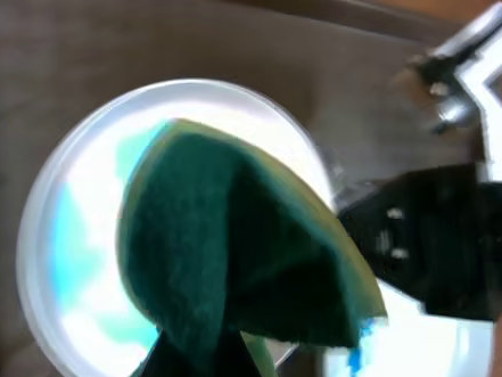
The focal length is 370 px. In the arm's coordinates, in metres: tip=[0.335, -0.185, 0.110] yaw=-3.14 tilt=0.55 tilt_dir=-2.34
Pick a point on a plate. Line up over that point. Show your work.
Plate: pixel (83, 238)
Spot straight below the gripper: (115, 250)
Error right in the picture ~ -0.017 m
Error up in the picture ~ 0.007 m
Picture right, in the arm's axes = (cos(yaw), sin(yaw)) = (cos(-3.14), sin(-3.14)) = (-1.000, -0.002)
Picture up, in the arm's axes = (-sin(yaw), cos(yaw)) = (0.002, -1.000)
Move = error right * picture right + error up * picture up = -0.017 * (-1.000, -0.002) + 0.007 * (0.002, -1.000) = (0.017, -0.007) m
Target = tip + move = (0.335, -0.185) + (0.017, -0.007) = (0.352, -0.192) m
Length of the move = sqrt(0.017**2 + (-0.007)**2) = 0.018 m
Lined up before the move (within 0.02 m)? 0.018 < 0.02, so yes
